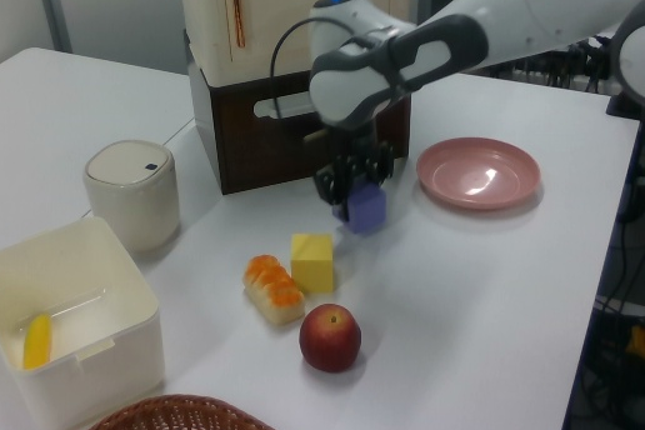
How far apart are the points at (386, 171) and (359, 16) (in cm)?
28.7
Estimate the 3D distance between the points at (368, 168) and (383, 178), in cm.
5.3
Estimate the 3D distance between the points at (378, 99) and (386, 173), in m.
0.31
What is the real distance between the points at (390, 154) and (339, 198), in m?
0.10
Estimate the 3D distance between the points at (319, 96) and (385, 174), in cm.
29.4
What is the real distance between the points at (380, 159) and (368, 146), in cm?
9.0
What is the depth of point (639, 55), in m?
0.62
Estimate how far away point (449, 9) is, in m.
0.80
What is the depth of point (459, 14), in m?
0.79
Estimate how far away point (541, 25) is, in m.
0.75
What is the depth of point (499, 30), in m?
0.77
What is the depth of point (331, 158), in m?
1.13
